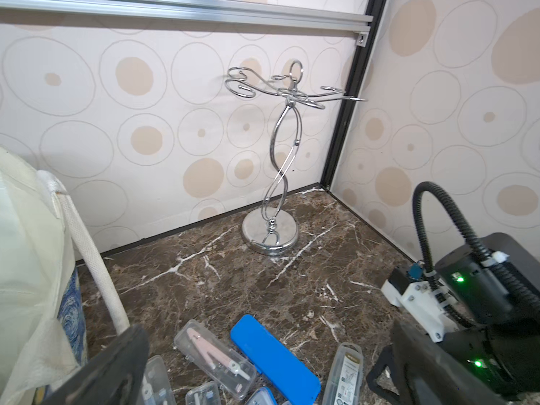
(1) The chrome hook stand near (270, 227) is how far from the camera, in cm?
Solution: 59.6 centimeters
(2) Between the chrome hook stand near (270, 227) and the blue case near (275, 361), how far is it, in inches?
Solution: 10.8 inches
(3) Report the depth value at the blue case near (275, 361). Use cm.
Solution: 38.3 centimeters
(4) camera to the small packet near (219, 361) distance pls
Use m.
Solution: 0.380 meters
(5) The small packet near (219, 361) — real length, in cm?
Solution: 13.8 centimeters
